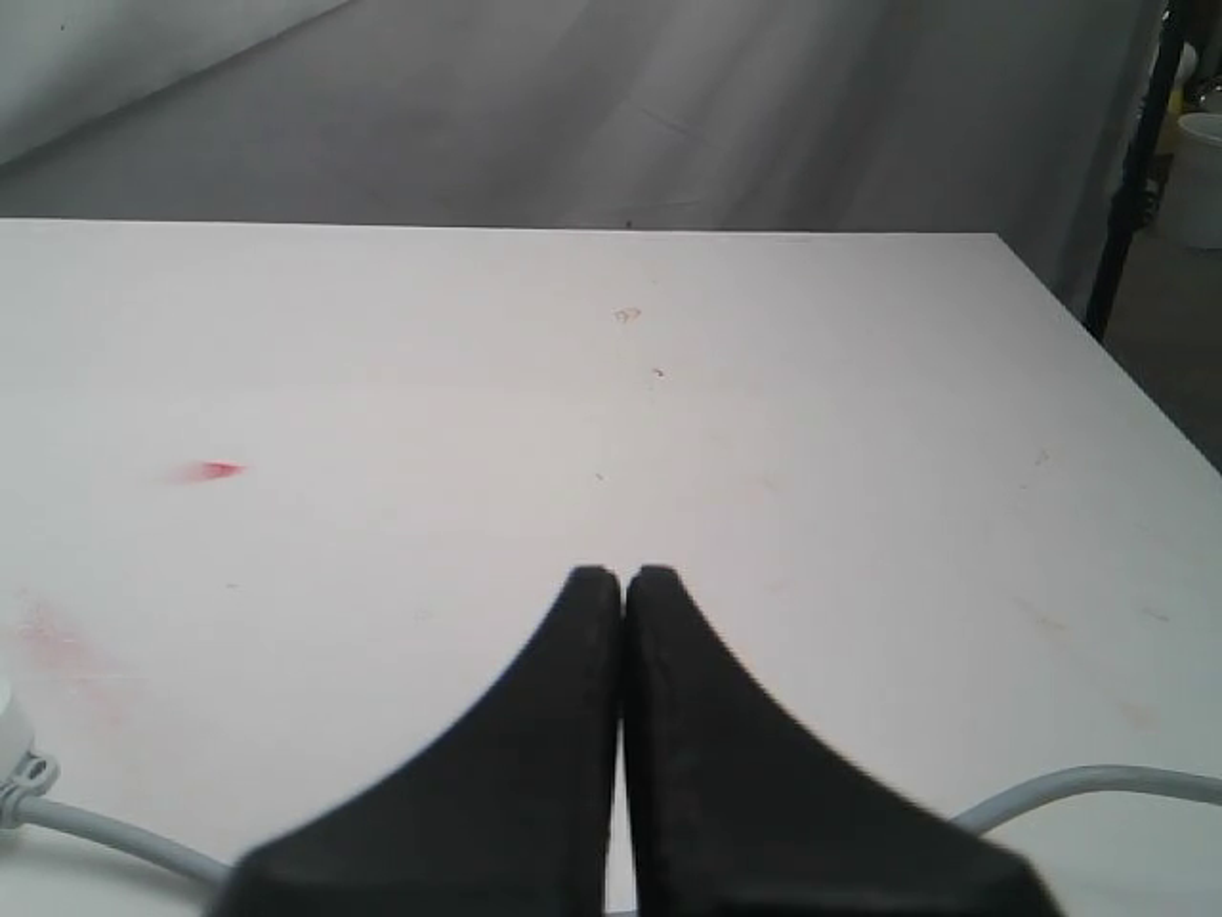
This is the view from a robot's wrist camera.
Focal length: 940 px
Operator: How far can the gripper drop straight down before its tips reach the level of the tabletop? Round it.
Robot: To bring its tips level with the tabletop, the hand must descend 7 inches.
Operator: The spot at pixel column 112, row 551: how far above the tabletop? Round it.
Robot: Relative to the tabletop, the height of the spot at pixel column 112, row 551 is 0 inches.
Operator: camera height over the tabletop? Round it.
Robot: The lens's height over the tabletop is 10 inches.
